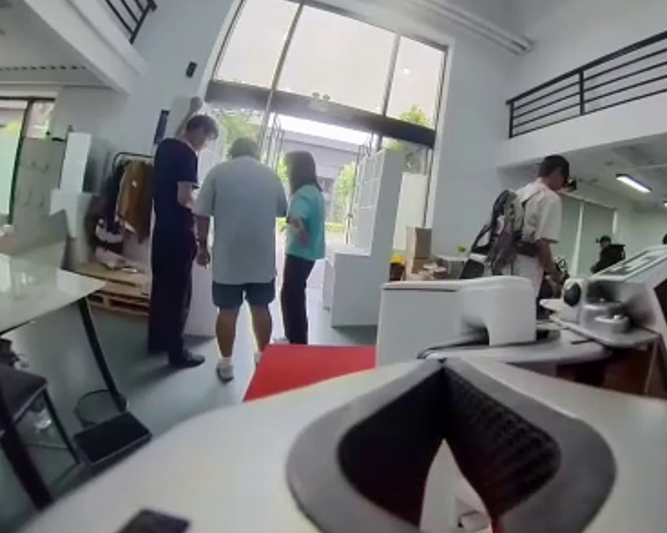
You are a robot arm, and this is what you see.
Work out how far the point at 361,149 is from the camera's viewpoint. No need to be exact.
12 feet
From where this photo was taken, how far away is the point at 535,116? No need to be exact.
9 feet
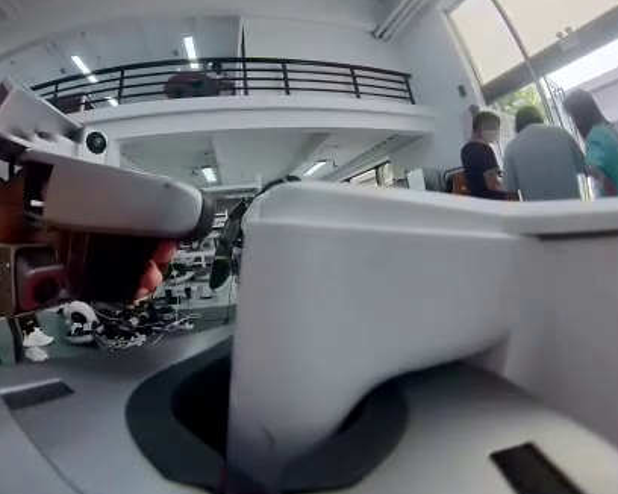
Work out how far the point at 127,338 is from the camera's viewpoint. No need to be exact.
5 feet
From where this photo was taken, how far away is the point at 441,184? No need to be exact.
10 feet
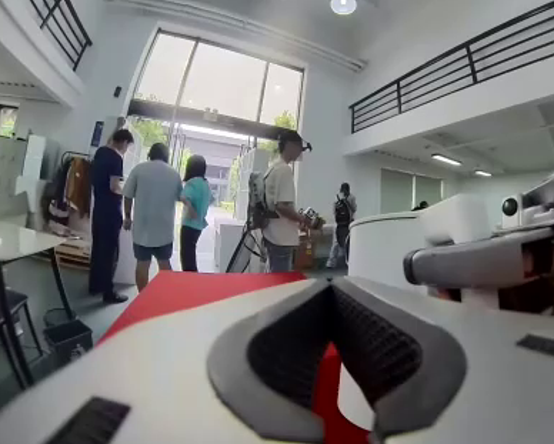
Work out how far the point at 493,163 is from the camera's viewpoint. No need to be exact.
11 feet
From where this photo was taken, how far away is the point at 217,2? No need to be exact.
9 feet
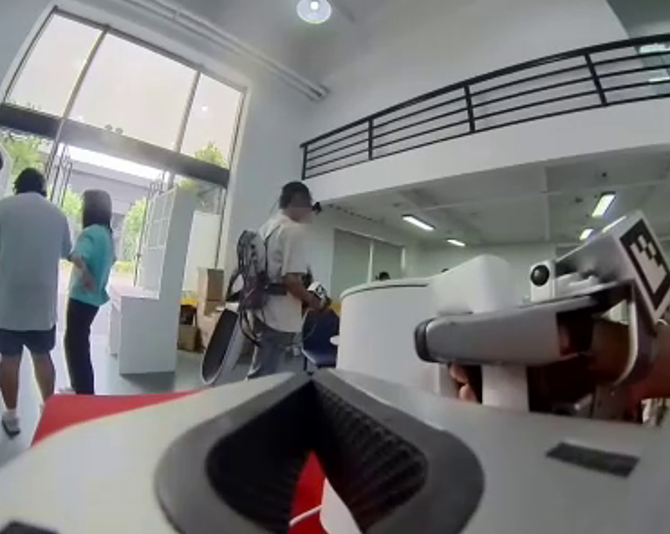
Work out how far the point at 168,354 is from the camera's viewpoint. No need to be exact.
7 feet
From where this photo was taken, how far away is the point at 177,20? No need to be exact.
8 feet
